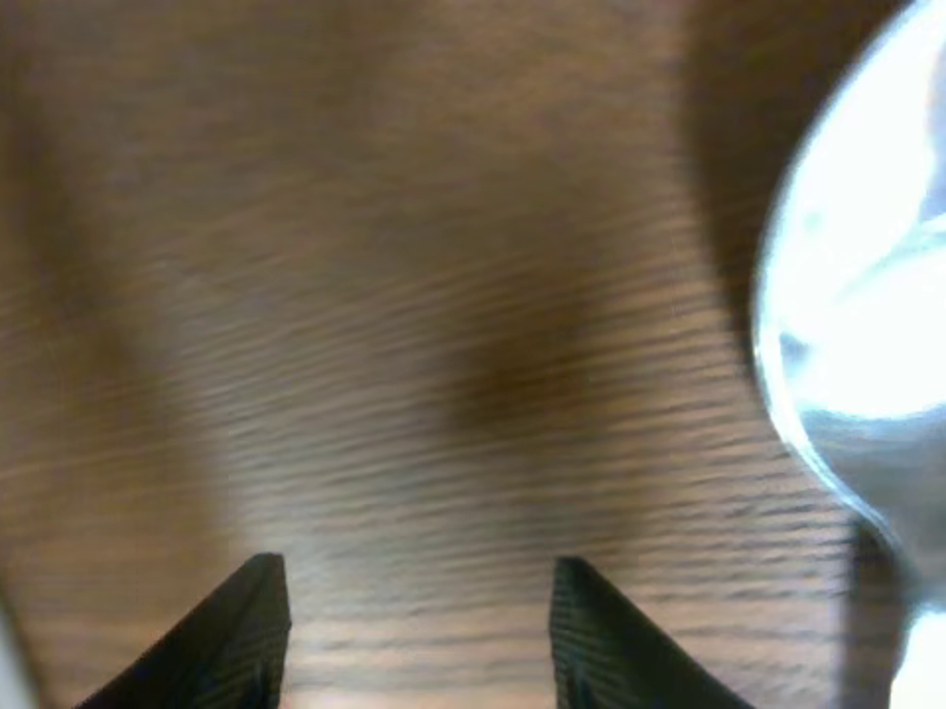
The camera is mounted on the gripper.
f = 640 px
- Robot, is the utensil at pixel column 901, row 298 under 40 millimetres from your finger tips? Answer yes or no.
= No
